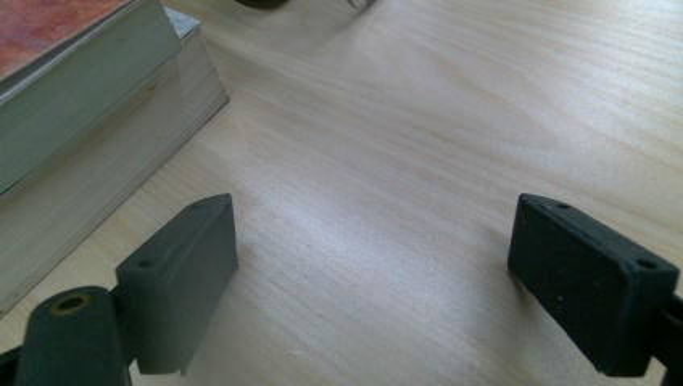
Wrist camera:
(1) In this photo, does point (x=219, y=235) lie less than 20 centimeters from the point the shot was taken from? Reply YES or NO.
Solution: YES
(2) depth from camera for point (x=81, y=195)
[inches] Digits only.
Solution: 3.8
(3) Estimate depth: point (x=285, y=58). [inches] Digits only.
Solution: 5.6
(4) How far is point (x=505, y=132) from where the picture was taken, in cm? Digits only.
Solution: 12.4
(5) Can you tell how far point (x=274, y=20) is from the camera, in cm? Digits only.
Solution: 15.5
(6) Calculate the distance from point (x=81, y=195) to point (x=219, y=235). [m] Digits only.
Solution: 0.048
